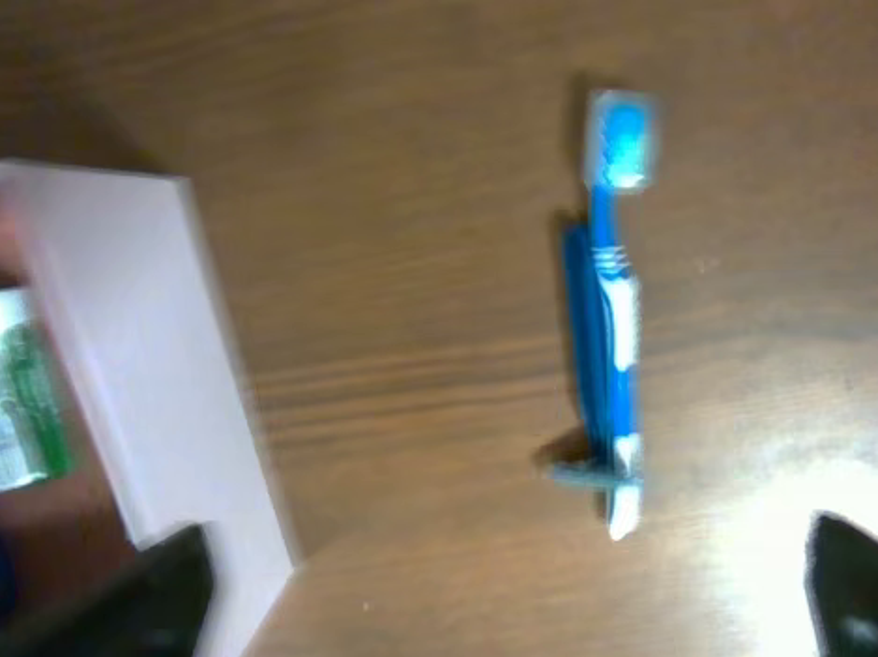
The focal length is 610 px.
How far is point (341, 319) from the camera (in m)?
0.27
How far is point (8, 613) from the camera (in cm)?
30.0
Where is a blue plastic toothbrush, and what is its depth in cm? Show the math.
Location: (599, 279)
Endpoints: (597, 486), (610, 90)
Span in pixels = √((610 - 597)² + (486 - 90)²) = 396 px
True span ≈ 16.7 cm
Distance = focal length · true span / span in pixels = 610 · 16.7 / 396 = 25.7 cm
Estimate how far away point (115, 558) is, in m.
0.30
